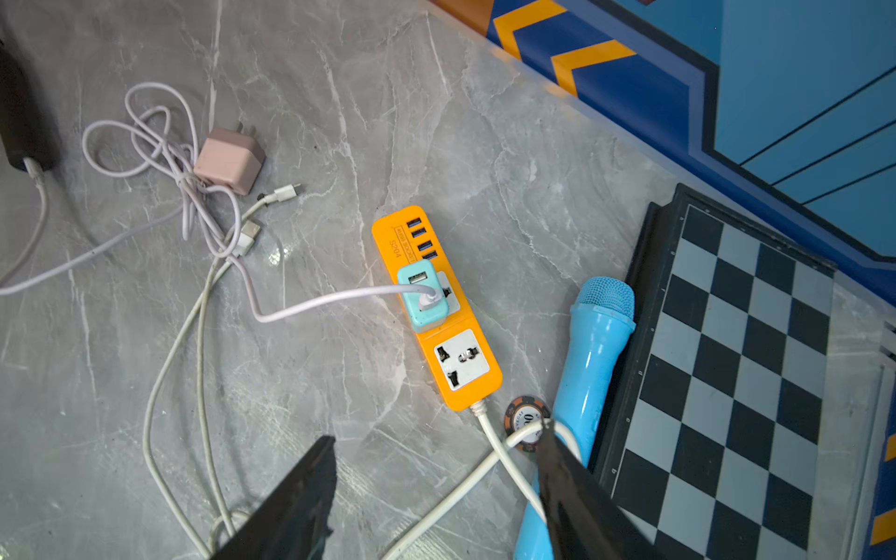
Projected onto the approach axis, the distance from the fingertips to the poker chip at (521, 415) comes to 12.4 cm.
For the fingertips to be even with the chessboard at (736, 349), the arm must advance 14.6 cm.
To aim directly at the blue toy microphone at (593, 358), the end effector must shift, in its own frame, down.
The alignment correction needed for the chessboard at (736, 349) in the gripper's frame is 24.6 cm to the right and 8.1 cm down.
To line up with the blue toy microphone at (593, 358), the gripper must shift right.
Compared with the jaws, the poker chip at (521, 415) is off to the right.
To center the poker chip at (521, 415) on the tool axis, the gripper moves 6.8 cm to the right and 13.0 cm down.
